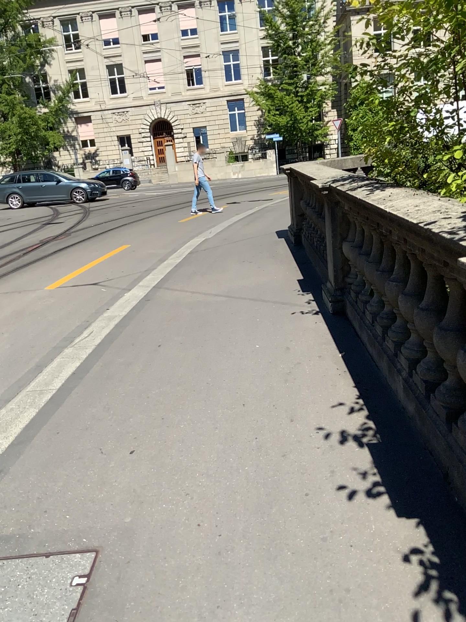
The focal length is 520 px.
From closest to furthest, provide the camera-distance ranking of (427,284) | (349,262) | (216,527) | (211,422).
(216,527) < (427,284) < (211,422) < (349,262)

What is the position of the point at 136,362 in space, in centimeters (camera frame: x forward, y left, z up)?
(384, 73, -39)

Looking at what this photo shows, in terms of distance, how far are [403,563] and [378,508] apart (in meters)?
0.28

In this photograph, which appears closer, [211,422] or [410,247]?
[410,247]

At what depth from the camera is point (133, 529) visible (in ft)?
6.86

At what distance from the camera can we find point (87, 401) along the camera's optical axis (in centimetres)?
327

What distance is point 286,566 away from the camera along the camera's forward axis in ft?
5.93

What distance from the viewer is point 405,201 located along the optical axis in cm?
237

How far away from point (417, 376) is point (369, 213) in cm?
118

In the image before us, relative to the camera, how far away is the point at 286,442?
2.55 meters

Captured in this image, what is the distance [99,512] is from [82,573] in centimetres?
32

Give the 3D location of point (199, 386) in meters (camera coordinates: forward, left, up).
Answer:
(3.29, 0.22, -0.49)

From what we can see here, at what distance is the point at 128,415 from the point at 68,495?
2.37 feet

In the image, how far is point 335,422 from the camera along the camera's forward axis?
267 cm

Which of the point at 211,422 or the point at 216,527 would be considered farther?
the point at 211,422

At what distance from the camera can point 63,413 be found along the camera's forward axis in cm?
314

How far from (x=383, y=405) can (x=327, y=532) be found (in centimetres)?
100

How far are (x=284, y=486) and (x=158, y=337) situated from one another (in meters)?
2.30

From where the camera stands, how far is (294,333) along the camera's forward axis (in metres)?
4.02

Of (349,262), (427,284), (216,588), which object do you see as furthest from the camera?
(349,262)

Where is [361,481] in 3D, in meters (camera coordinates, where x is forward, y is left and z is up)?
(2.19, -0.54, -0.73)

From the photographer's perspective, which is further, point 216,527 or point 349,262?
point 349,262

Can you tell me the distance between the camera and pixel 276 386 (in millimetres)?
3166
